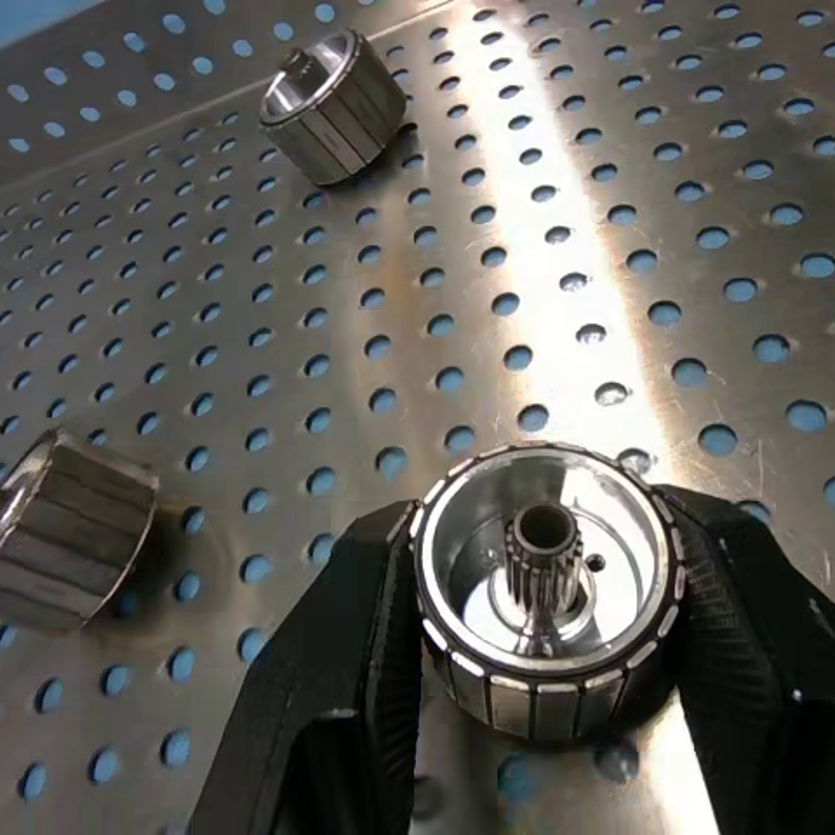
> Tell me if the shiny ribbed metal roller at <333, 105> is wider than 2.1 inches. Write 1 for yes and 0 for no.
0
